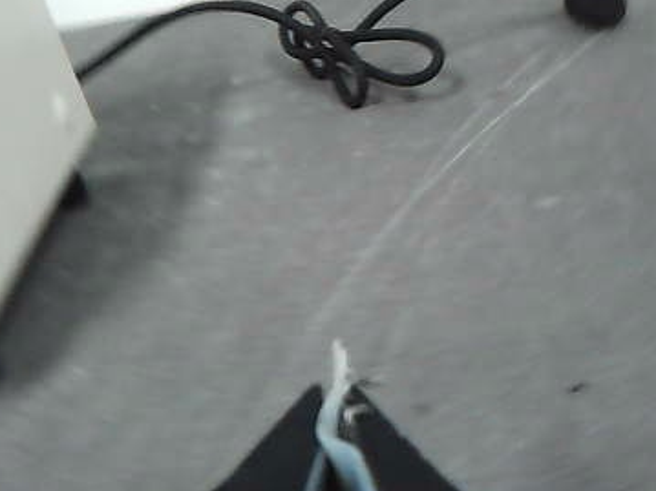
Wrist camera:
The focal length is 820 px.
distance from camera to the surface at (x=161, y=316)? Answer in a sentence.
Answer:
The camera's distance to the surface at (x=161, y=316) comes out to 0.365 m.
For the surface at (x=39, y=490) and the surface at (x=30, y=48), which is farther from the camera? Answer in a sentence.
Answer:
Out of the surface at (x=39, y=490) and the surface at (x=30, y=48), the one further from the camera is the surface at (x=30, y=48).
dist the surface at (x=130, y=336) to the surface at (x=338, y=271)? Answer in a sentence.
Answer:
The actual distance between the surface at (x=130, y=336) and the surface at (x=338, y=271) is close to 0.095 m.
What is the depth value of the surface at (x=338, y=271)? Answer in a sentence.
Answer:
Measured from the camera, the surface at (x=338, y=271) is 0.365 m away.
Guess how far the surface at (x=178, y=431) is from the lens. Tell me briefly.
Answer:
The surface at (x=178, y=431) sits 0.304 m from the camera.
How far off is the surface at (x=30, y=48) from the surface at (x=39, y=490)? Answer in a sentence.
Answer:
The real-world distance between the surface at (x=39, y=490) and the surface at (x=30, y=48) is approximately 0.219 m.
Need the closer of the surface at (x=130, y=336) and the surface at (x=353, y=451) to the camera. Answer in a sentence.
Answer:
Between the surface at (x=130, y=336) and the surface at (x=353, y=451), the one that comes first in depth is the surface at (x=353, y=451).
